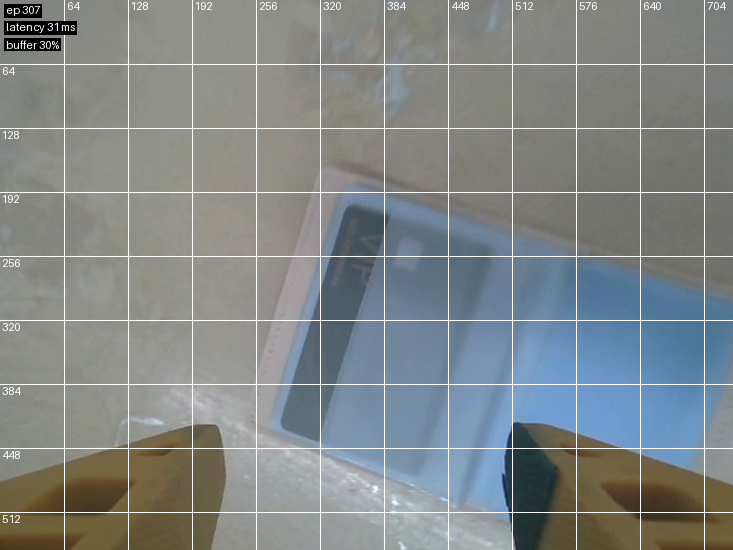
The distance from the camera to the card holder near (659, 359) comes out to 174 millimeters.
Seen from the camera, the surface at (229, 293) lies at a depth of 204 millimeters.
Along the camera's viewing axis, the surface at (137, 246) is 212 millimeters out.
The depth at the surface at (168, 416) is 210 millimeters.
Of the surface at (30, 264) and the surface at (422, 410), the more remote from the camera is the surface at (30, 264).
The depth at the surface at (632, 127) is 176 millimeters.
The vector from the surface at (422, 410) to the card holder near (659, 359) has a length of 84 millimeters.
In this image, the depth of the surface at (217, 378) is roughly 206 millimeters.
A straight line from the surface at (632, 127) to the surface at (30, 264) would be 249 millimeters long.
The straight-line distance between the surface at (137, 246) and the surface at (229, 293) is 46 millimeters.
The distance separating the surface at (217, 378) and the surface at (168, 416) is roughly 28 millimeters.
